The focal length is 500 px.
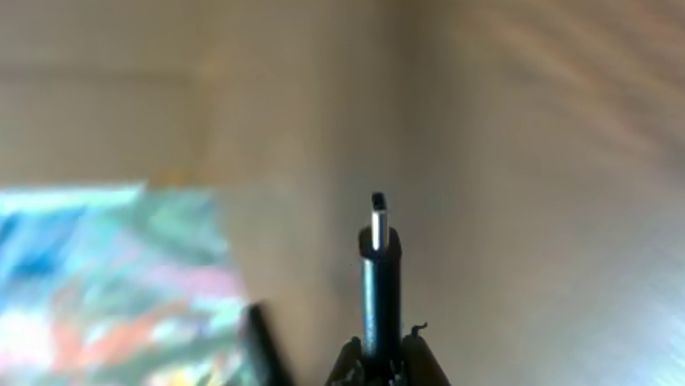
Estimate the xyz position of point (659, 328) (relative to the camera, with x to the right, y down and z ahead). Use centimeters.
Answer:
(10.4, 4.4, 15.7)

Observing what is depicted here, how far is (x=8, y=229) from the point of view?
0.83m

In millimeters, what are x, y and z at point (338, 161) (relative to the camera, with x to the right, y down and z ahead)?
(-2, -23, 375)

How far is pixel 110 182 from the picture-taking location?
848 millimetres

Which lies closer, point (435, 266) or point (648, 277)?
point (648, 277)

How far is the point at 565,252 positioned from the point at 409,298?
12.1 cm

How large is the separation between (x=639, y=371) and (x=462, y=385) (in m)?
0.10

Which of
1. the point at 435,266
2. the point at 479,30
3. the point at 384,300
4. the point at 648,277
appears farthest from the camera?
the point at 435,266

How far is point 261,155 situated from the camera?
1.814 ft

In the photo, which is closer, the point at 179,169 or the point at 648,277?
the point at 648,277

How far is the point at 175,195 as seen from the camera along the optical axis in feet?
2.99

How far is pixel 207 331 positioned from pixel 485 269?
40.41 inches

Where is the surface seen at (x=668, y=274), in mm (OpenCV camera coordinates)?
(105, 26, 154)

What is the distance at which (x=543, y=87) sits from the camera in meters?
0.20

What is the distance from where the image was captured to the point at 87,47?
2.342 ft

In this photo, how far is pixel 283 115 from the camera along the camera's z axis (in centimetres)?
48.1

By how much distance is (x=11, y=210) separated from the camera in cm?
81.8

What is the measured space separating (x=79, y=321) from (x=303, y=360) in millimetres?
715

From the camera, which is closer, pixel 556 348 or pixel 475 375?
pixel 556 348

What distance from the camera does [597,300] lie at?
17.8 cm

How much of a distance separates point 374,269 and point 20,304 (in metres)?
1.04

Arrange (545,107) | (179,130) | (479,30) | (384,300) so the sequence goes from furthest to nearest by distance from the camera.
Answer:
(179,130) → (479,30) → (545,107) → (384,300)

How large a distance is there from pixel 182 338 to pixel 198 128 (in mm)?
532
